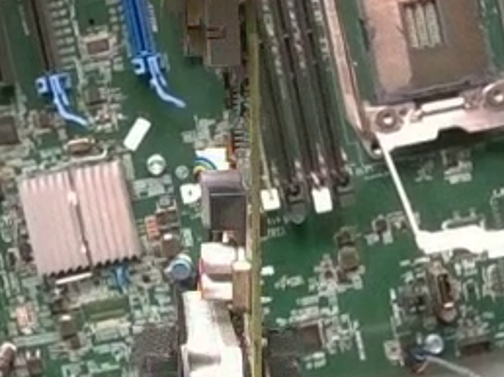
estimated width of the finned silver heatsink: 4.4 centimeters
Distance (the finned silver heatsink located at (79, 209), the motherboard located at (456, 73)): 16.8 centimeters
distance camera to the motherboard: 32.1 centimeters
depth of the finned silver heatsink: 32.6 centimeters
